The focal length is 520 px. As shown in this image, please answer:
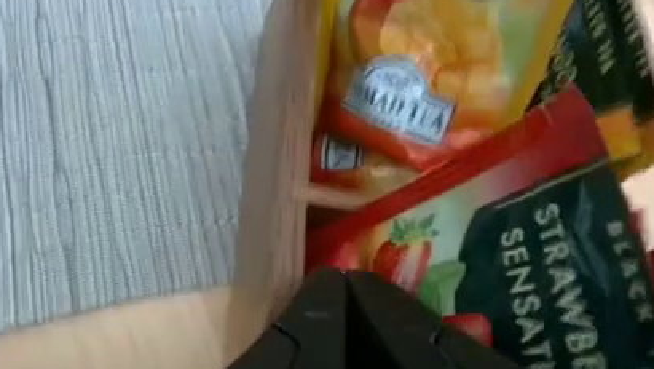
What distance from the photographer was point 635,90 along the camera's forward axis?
0.379 ft

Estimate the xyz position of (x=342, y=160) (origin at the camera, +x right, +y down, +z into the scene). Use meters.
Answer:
(0.003, -0.006, 0.128)

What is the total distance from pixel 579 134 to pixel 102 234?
0.119 meters

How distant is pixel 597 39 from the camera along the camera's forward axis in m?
0.121

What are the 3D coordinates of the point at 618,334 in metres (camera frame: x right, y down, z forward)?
(0.045, 0.023, 0.083)

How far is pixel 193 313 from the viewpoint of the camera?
141mm

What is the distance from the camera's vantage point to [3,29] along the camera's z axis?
0.506 ft

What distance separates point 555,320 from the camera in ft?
0.285

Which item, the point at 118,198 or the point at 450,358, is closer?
the point at 450,358

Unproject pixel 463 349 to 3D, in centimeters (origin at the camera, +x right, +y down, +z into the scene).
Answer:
(1.8, 2.2, 6.9)

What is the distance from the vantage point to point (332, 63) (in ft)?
0.425

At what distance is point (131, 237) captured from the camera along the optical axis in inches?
5.64

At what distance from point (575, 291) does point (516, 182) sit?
0.067 feet

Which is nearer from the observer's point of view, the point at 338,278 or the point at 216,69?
the point at 338,278

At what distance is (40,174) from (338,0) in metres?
0.096

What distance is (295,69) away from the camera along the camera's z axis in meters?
0.122

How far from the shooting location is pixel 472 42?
0.118 metres

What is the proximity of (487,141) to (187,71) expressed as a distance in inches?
4.26

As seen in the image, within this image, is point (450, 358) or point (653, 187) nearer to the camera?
point (450, 358)

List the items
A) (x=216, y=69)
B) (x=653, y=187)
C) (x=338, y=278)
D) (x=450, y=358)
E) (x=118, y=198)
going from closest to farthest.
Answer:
1. (x=450, y=358)
2. (x=338, y=278)
3. (x=118, y=198)
4. (x=216, y=69)
5. (x=653, y=187)

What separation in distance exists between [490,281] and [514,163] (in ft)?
0.071

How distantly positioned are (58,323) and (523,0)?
136mm

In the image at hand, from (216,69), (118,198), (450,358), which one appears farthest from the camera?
(216,69)
